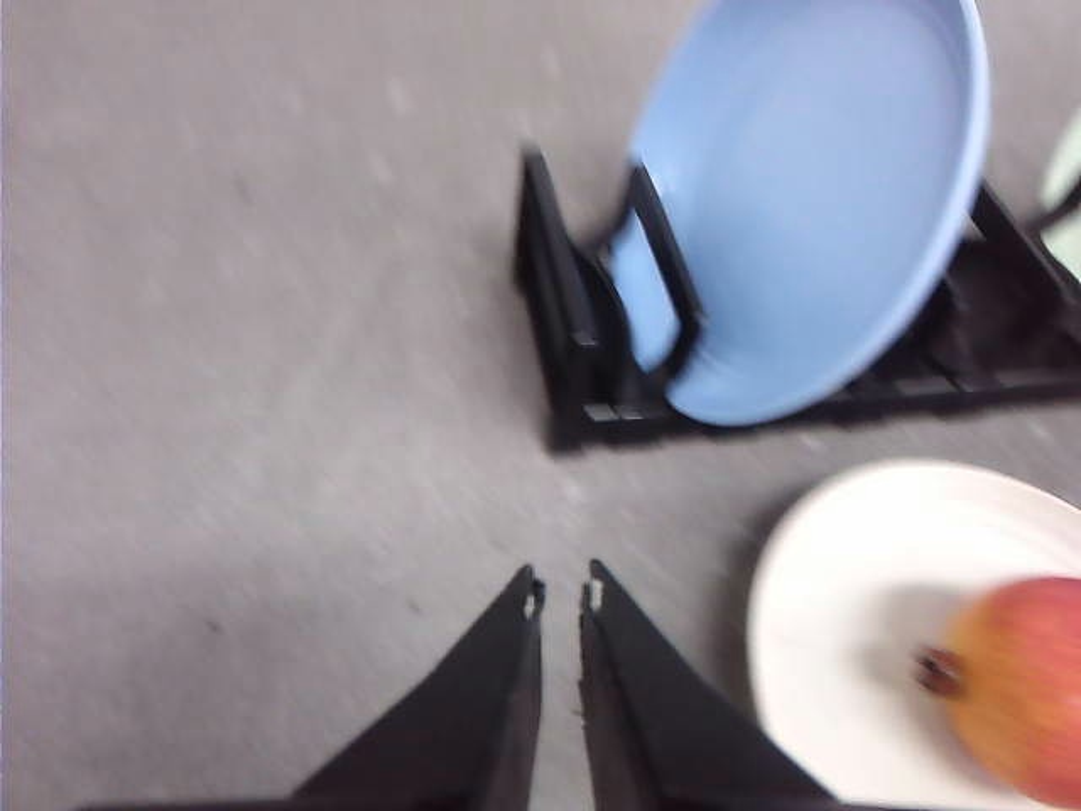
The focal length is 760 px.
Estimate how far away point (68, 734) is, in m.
0.261
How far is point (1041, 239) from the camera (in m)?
0.459
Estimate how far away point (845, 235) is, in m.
0.306
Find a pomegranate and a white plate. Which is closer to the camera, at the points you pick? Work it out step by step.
Pomegranate: pixel (1022, 690), depth ≈ 25.1 cm
White plate: pixel (845, 583), depth ≈ 33.1 cm
Compare the depths: 25.1 < 33.1
Closer to the camera: pomegranate
